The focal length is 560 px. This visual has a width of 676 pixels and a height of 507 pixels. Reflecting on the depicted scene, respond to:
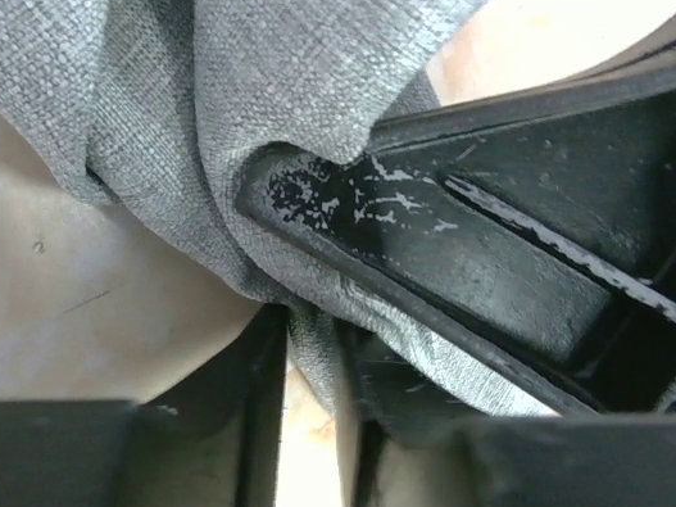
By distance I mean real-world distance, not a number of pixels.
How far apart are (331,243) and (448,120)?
29 millimetres

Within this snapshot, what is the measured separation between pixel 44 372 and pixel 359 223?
70 millimetres

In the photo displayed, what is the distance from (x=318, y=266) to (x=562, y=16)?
0.598 ft

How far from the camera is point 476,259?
0.324ft

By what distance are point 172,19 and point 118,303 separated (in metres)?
0.059

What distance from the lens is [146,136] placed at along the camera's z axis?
0.099 m

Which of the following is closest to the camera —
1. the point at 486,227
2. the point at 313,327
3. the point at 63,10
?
the point at 63,10

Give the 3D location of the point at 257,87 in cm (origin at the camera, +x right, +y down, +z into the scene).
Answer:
(-1.3, -2.6, 8.5)

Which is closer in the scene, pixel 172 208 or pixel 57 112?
pixel 57 112

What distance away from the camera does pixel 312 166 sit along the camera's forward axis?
0.096 m

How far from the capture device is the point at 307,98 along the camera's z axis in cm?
8.2

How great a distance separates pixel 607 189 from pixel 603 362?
30 mm

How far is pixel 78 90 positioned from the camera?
0.271ft

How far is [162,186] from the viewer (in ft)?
0.340

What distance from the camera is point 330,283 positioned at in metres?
0.111

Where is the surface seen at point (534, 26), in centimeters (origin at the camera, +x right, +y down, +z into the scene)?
(7.5, -8.8, 21.4)

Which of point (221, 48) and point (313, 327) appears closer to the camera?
point (221, 48)

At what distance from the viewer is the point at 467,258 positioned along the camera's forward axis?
99 mm

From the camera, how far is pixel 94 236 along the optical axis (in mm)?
109

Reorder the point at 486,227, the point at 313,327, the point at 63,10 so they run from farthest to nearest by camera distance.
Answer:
the point at 313,327 > the point at 486,227 > the point at 63,10

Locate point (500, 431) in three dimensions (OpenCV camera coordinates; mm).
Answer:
(10, 11, 34)

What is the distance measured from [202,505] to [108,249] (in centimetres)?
8.7

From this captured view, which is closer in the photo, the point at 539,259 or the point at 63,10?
the point at 63,10
